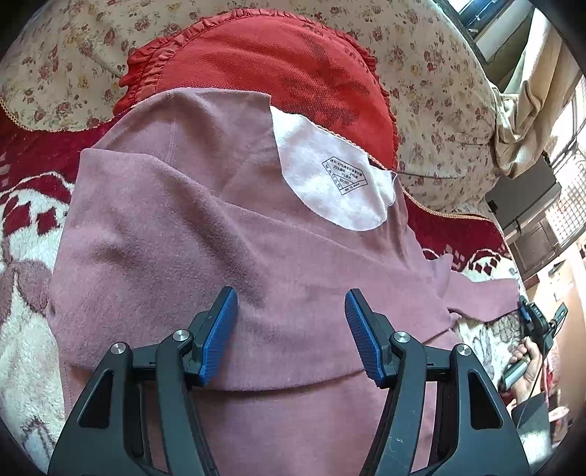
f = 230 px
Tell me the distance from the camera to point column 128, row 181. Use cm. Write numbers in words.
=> eleven centimetres
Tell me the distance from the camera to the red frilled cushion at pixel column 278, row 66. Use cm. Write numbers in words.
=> eighteen centimetres
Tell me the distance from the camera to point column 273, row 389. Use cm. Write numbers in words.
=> eleven centimetres
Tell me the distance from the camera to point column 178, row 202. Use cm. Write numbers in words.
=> twelve centimetres
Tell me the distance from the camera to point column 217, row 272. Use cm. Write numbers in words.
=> twelve centimetres
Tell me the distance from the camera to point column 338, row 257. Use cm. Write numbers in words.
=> nineteen centimetres
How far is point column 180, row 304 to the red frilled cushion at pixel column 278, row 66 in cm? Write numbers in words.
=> twenty-three centimetres
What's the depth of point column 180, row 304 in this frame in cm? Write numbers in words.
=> ten centimetres
